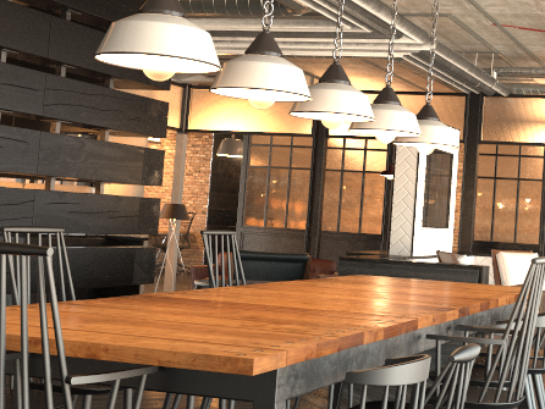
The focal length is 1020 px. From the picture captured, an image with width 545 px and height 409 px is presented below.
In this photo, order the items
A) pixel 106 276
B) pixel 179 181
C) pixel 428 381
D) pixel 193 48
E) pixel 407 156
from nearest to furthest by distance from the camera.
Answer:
pixel 193 48 < pixel 428 381 < pixel 106 276 < pixel 407 156 < pixel 179 181

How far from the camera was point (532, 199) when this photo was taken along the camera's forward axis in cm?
1269

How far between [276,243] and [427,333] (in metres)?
10.3

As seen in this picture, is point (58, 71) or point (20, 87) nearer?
point (20, 87)

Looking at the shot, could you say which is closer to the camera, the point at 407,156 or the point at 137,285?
the point at 137,285

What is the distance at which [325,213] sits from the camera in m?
13.9

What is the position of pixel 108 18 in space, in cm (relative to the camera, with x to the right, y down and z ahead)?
(-115, -135, 765)

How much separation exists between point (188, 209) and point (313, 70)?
5.91 metres

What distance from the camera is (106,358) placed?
2.69 m

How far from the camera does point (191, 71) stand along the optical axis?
3.25 meters

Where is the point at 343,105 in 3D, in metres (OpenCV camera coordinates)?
(0.30, -0.40, 4.14)

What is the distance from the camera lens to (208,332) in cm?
301

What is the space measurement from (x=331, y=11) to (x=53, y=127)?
7.40 feet

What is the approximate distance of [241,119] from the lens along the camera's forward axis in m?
13.3

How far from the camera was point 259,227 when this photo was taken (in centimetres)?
1432

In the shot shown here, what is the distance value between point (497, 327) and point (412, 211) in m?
4.82

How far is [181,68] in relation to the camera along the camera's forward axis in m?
3.26

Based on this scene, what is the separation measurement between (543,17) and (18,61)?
178 inches

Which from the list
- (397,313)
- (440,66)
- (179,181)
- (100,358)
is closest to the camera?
(100,358)

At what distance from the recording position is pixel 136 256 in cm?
820

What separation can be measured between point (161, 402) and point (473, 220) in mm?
6513

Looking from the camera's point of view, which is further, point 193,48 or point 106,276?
point 106,276

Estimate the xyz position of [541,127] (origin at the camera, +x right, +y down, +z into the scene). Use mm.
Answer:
(3169, -901, 11637)
